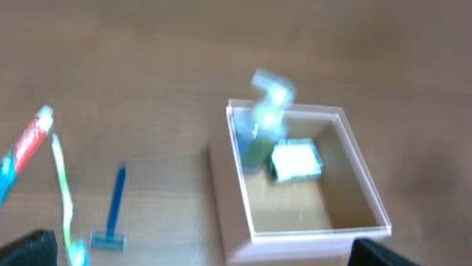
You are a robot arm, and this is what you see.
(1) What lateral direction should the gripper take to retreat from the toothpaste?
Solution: right
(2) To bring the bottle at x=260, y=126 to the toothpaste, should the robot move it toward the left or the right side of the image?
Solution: left
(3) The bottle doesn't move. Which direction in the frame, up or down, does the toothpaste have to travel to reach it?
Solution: up
